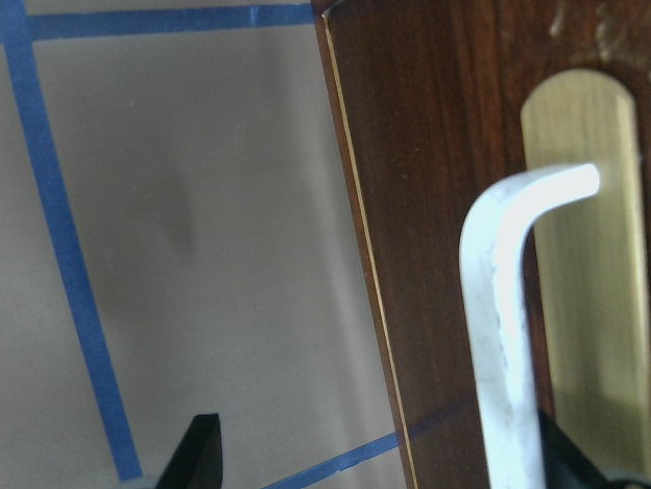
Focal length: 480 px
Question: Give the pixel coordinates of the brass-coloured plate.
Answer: (596, 257)

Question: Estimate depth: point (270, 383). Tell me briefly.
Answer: Point (270, 383) is at a depth of 10.0 in.

